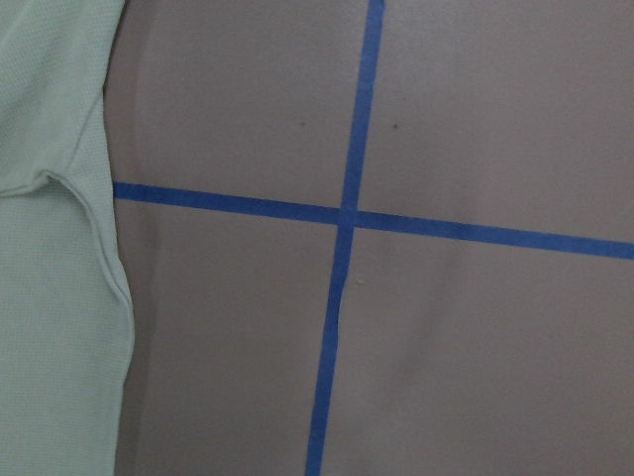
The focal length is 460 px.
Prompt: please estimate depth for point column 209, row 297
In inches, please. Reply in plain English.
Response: Depth: 10.7 inches.

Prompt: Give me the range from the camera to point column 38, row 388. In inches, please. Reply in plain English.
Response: Roughly 10.6 inches from the viewpoint.

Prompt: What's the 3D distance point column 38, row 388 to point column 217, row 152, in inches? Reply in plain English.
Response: Around 6.9 inches, point to point.

